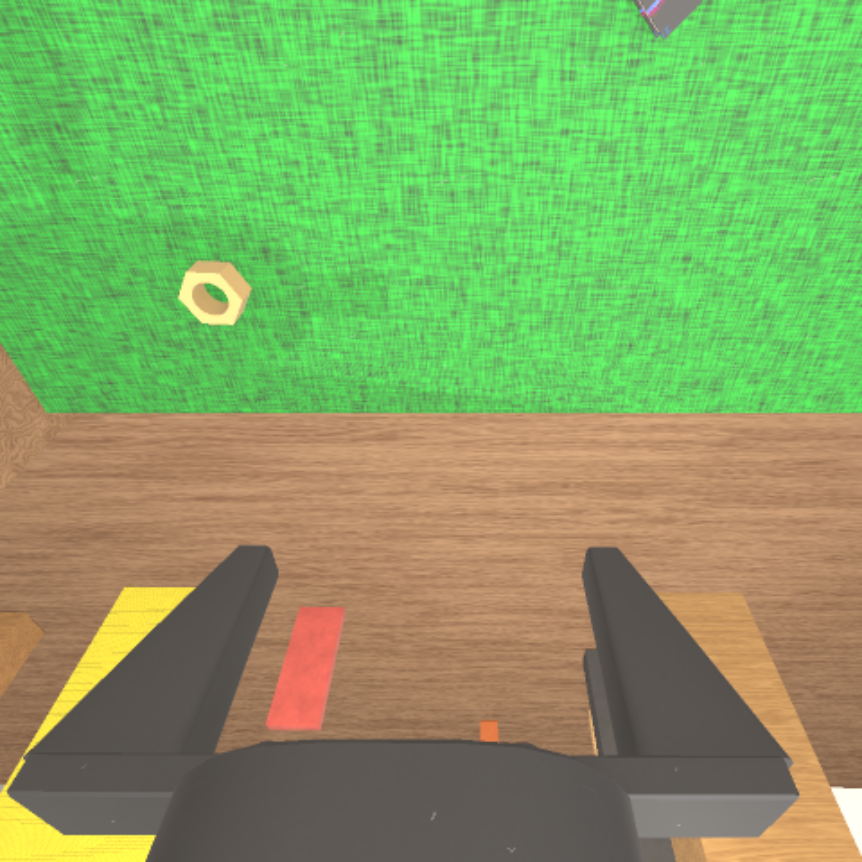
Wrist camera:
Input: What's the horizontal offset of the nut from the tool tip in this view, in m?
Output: 0.150 m to the left
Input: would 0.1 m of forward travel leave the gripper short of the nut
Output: yes
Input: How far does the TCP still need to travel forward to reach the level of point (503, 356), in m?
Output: 0.225 m
